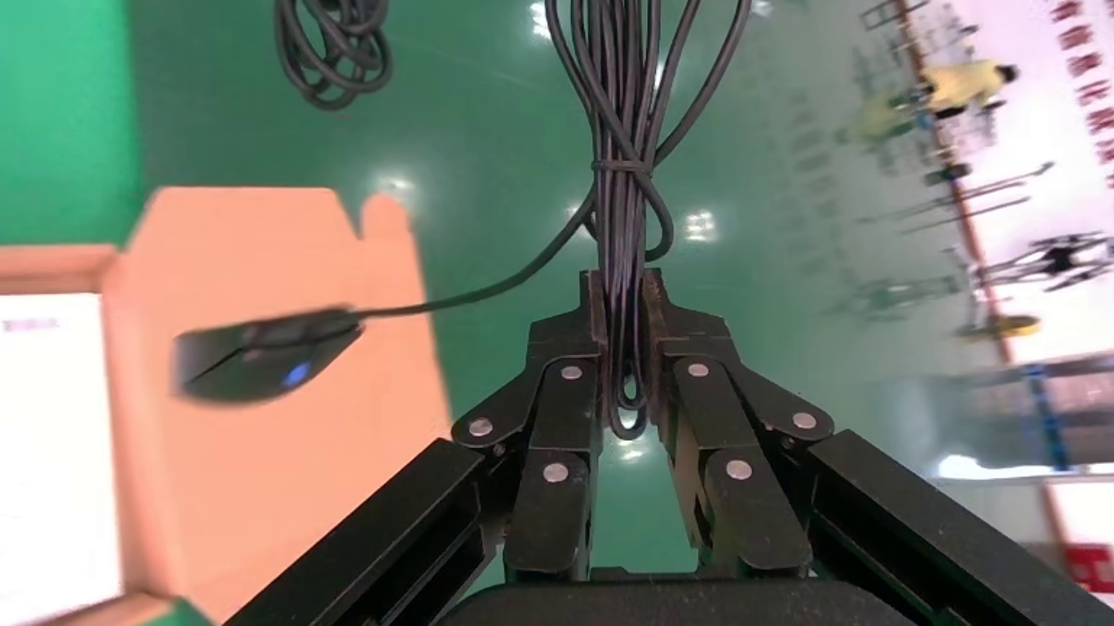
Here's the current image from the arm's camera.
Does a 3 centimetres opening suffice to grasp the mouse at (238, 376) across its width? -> no
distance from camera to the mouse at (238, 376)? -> Estimated at 460 millimetres.
